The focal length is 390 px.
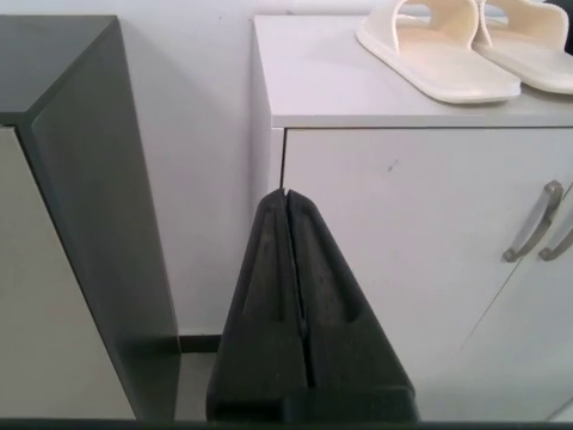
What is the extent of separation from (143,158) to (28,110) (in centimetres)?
24.8

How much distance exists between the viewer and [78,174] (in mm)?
248

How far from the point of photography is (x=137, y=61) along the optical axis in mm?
364

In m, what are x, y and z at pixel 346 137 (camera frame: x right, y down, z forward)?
(0.029, -0.038, 0.195)

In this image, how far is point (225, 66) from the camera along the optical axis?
375 millimetres

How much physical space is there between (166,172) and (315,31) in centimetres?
24.7

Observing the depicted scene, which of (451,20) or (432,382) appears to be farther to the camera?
(432,382)

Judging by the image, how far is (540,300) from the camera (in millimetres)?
323

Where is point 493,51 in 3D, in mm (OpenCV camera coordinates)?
(116, -92, 229)

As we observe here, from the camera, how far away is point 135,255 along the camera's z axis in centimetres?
40.0

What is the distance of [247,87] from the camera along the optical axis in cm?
39.3

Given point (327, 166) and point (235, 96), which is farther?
point (235, 96)

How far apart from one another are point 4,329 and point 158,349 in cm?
25.2

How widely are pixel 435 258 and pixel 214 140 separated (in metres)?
0.266

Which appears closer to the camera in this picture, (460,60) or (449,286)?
(460,60)

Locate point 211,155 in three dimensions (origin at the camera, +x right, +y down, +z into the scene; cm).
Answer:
(-8.7, -6.8, 44.5)

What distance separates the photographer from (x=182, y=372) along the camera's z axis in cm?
69.4

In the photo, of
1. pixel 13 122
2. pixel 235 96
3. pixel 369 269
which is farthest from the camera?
pixel 235 96

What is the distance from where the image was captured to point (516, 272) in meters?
0.292

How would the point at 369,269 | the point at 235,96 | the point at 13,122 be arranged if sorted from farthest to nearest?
the point at 235,96
the point at 369,269
the point at 13,122

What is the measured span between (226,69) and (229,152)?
0.096m

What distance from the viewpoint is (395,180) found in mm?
218

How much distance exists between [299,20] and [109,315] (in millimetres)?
289
